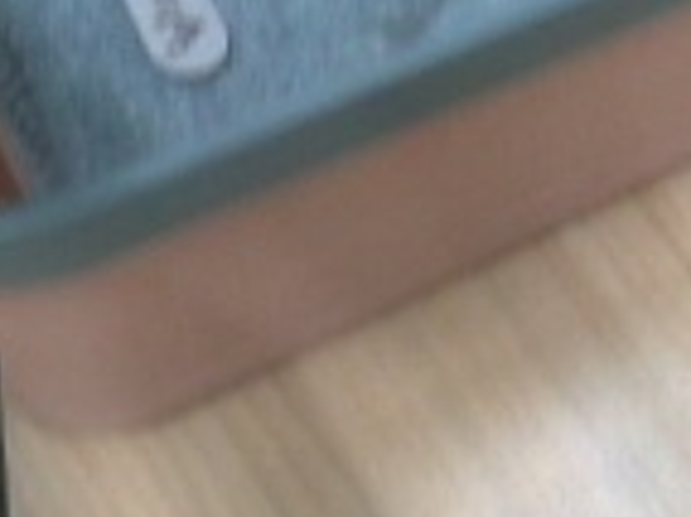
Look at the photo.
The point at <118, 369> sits 7.9 in from the camera.
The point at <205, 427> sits 8.9 in from the camera.
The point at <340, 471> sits 8.7 in from the camera.
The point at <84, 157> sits 7.5 in from the camera.
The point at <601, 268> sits 9.8 in from the camera.
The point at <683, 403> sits 9.1 in from the camera.
